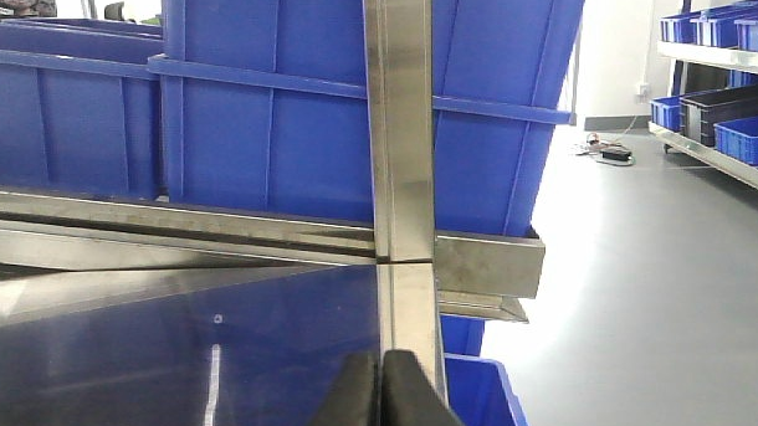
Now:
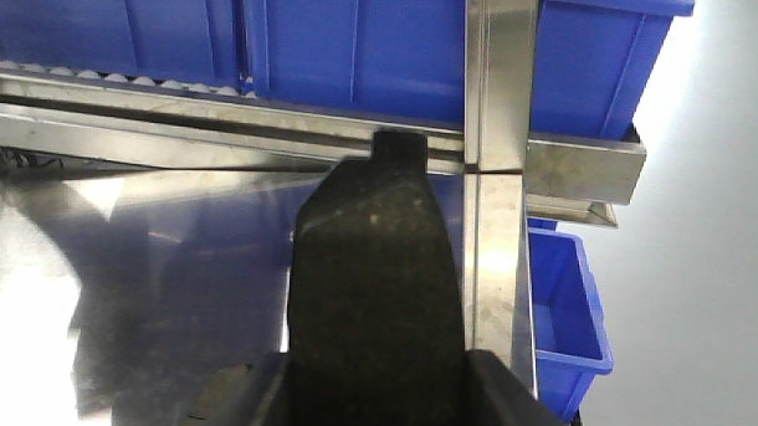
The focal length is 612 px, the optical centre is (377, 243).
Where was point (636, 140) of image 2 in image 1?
[536, 237]
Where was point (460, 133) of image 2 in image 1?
[371, 230]
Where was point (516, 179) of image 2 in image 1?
[426, 266]
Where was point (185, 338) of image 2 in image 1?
[67, 416]
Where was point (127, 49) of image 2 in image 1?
[40, 164]
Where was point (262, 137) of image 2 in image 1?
[173, 237]
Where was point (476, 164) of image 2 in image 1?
[388, 256]
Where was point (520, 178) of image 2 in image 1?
[430, 265]
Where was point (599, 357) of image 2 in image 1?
out of view
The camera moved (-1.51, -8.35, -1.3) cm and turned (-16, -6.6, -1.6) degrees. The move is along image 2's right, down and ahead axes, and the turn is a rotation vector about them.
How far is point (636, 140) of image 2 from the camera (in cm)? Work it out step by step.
Match in image 1: (536, 237)
Lens distortion: small
Corrected for the turn = (536, 237) rotated by (16, 6.6, 1.6) degrees = (626, 63)
Shift in y = 63 - 140 = -77 px
Pixels from centre = 63 - 243 = -180 px
Depth = (focal length × move down - pixels from centre × move ahead) / shift = (612 × (-8.35) - (-180) × (-1.3)) / (-77) = (-5110.2 - 234) / (-77) = -5344.2 / (-77) = 69.4 cm
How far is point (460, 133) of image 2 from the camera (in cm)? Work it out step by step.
Match in image 1: (371, 230)
Lens distortion: small
Corrected for the turn = (371, 230) rotated by (16, 6.6, 1.6) degrees = (446, 53)
Shift in y = 53 - 133 = -80 px
Pixels from centre = 53 - 243 = -190 px
Depth = (focal length × move down - pixels from centre × move ahead) / shift = (612 × (-8.35) - (-190) × (-1.3)) / (-80) = (-5110.2 - 247) / (-80) = -5357.2 / (-80) = 67.0 cm
